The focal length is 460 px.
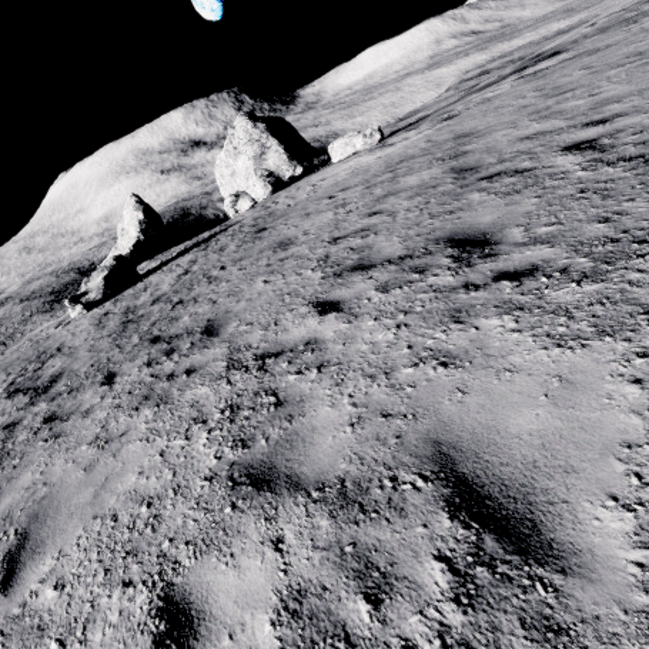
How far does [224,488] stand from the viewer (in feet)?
11.4

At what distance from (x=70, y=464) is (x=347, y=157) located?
23642mm

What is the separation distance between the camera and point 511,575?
1.99m

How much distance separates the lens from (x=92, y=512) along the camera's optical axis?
13.2ft

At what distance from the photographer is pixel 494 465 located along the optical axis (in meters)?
2.58

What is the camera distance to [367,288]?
594 centimetres

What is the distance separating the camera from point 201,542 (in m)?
3.05

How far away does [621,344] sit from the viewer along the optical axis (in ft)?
10.00

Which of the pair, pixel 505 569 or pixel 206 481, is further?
pixel 206 481

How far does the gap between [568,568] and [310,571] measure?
1.33 m

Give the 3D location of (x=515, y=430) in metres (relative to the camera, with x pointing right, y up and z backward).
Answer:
(1.18, -0.66, -2.76)

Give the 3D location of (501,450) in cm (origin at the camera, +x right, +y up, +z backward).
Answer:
(106, -76, -266)

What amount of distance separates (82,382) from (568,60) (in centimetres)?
1758

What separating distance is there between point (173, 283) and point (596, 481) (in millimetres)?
13043

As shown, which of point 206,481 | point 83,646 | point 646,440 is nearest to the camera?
point 646,440

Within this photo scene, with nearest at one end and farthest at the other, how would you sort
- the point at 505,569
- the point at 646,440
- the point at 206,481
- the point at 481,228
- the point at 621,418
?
the point at 505,569 → the point at 646,440 → the point at 621,418 → the point at 206,481 → the point at 481,228

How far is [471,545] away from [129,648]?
211cm

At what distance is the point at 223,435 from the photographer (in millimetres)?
4169

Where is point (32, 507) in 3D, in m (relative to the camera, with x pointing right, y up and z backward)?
(-3.08, -1.93, -4.63)

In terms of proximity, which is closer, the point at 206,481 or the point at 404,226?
the point at 206,481

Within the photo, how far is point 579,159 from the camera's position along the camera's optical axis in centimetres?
676

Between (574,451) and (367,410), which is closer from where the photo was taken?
(574,451)

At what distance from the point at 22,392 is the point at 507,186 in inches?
401
